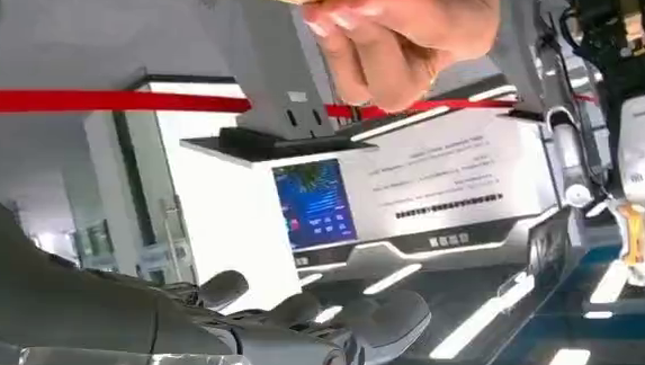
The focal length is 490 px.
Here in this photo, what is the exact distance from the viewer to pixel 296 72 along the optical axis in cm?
126.4

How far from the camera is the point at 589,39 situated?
5.654 ft

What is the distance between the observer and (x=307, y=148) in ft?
4.074

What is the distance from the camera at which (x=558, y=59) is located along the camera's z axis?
1.893 meters

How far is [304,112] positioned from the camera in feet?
4.129

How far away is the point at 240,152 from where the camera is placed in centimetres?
122.9
